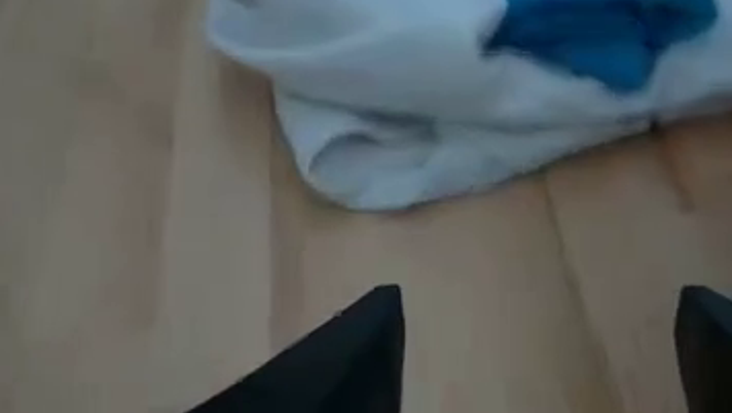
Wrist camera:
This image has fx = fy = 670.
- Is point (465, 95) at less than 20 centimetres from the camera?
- No.
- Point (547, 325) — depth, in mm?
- 295 millimetres.
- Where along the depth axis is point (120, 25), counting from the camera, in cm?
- 38.6 centimetres.
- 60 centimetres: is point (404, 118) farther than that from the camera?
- No.
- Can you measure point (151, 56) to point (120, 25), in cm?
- 3.0 centimetres.
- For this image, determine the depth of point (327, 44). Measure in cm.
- 31.1 centimetres.
